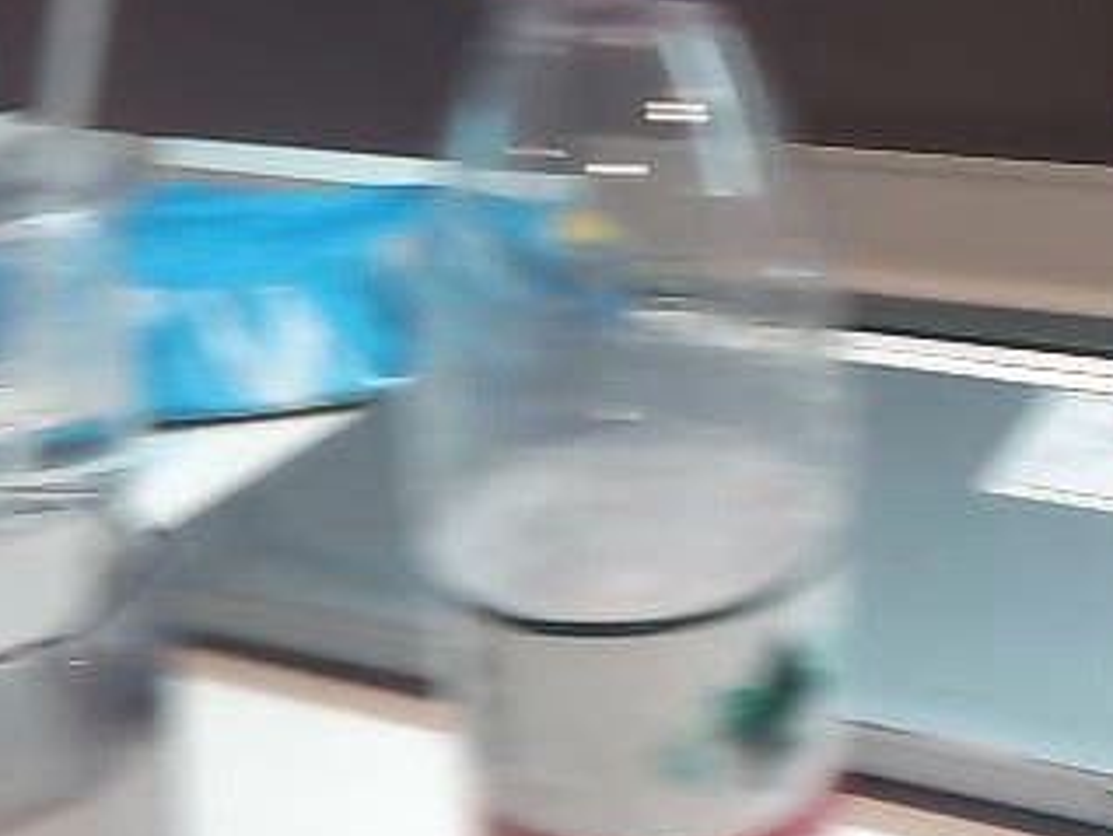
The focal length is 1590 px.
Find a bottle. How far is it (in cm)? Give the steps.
Position in the image: (635, 421)
Endpoints: (418, 449), (845, 449)
Size in pixels = 845 - 418 = 427 px
Actual size ≈ 6.1 cm
Depth = focal length * actual size / size in pixels = 1590 * 6.1 / 427 = 22.7 cm
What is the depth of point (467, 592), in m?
0.225
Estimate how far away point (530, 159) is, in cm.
20.2
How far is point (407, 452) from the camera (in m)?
0.527
